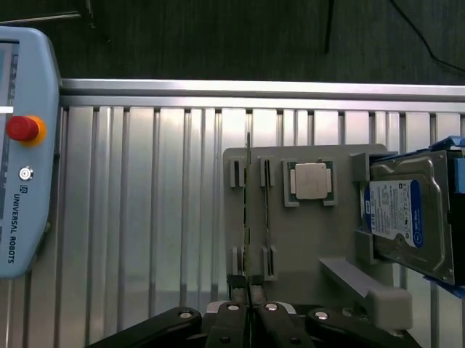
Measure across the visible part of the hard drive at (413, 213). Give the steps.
Physical size ≈ 10.3 cm
Opposite edges: (413, 153), (413, 269)
Size in pixels = 269 - 153 = 116 px
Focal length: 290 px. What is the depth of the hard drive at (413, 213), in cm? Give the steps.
Depth = focal length * physical size / size in pixels = 290 * 10.3 / 116 = 25.8 cm
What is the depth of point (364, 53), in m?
1.243
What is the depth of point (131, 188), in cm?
36.3
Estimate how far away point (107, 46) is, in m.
1.227
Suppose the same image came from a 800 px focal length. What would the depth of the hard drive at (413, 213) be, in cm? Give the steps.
Depth = focal length * physical size / size in pixels = 800 * 10.3 / 116 = 71.0 cm
